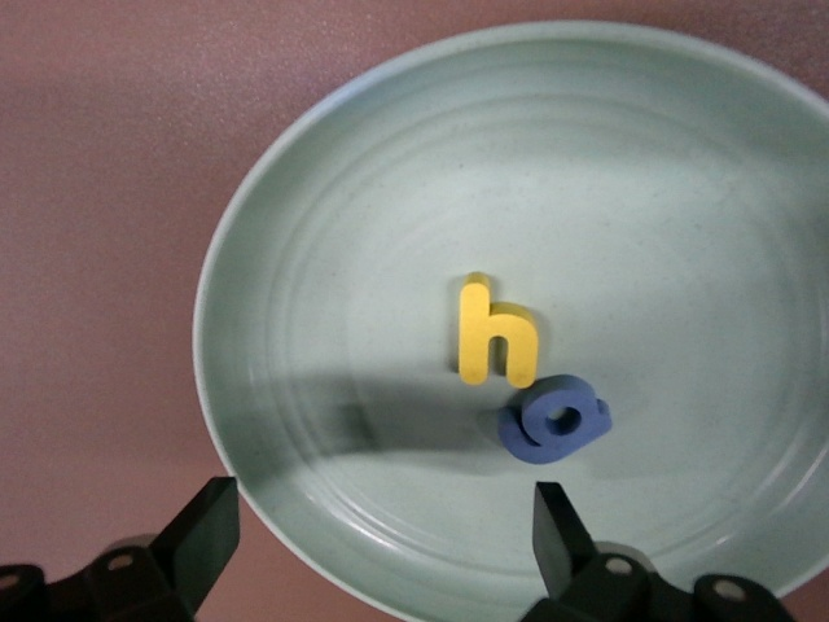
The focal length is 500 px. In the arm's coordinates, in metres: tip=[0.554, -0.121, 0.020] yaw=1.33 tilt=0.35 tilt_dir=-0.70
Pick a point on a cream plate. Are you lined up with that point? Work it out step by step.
Cream plate: at (631, 178)
Where the gripper would land: (399, 462)
Gap right in the image ≈ 0.067 m
Gap up in the image ≈ 0.102 m
Image right, in the arm's axes = (cos(yaw), sin(yaw)) = (cos(1.33), sin(1.33)) = (0.238, 0.971)
Image up, in the arm's axes = (-sin(yaw), cos(yaw)) = (-0.971, 0.238)
Move = gap right × image right + gap up × image up = 0.067 × (0.238, 0.971) + 0.102 × (-0.971, 0.238) = (-0.083, 0.089) m
Target = tip + move = (0.554, -0.121) + (-0.083, 0.089) = (0.471, -0.032) m
Length of the move = √((-0.083)² + 0.089²) = 0.122 m
Lined up (within 0.02 m)? 0.122 ≥ 0.02, so no
